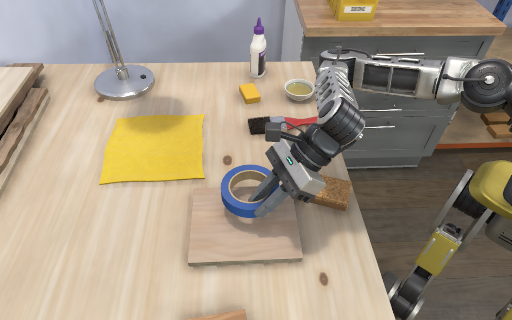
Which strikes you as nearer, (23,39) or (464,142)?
(23,39)

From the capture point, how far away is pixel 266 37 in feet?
6.51

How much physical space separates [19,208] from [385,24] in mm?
1339

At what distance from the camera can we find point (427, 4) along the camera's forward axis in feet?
4.96

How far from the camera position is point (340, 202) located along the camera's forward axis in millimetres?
710

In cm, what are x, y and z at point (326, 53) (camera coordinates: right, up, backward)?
(15.7, 23.8, -78.2)

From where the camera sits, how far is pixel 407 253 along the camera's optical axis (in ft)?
5.55

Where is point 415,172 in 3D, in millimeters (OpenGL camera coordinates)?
(939, -74, -2064)

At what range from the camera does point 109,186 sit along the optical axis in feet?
2.49

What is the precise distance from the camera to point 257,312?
1.899 feet

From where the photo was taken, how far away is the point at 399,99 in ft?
5.44

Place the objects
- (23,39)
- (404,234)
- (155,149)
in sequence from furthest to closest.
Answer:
(404,234) → (23,39) → (155,149)

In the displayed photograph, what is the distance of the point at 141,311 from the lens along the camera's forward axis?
0.58m

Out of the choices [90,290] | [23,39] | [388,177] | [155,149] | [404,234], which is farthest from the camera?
[388,177]

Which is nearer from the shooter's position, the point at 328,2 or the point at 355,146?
the point at 328,2

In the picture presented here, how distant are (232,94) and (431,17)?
96.6 cm

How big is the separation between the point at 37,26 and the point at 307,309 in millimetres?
1331

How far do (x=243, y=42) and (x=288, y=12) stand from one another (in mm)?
347

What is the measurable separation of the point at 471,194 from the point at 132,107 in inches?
35.67

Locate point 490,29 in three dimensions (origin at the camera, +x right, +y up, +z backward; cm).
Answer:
(92.8, 51.6, -138.7)

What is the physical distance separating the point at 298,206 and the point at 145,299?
1.111 ft

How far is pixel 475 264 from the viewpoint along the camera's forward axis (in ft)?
5.44
